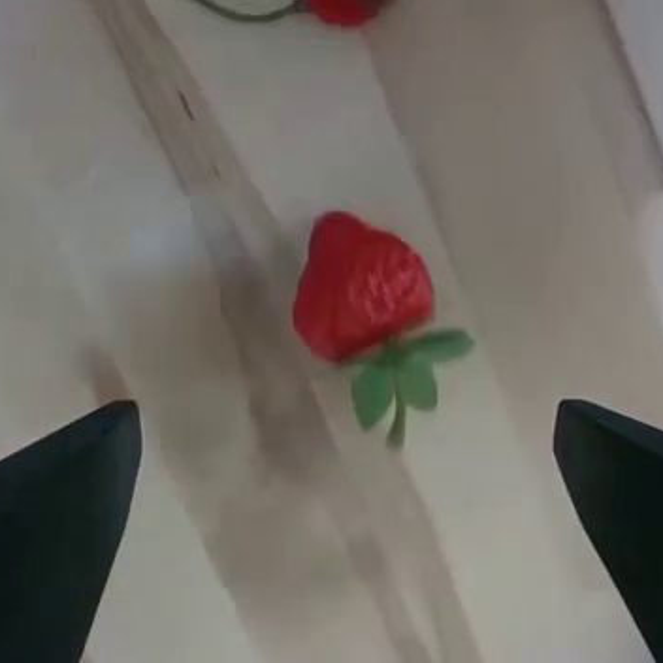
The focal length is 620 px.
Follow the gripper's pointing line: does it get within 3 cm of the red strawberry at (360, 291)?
yep
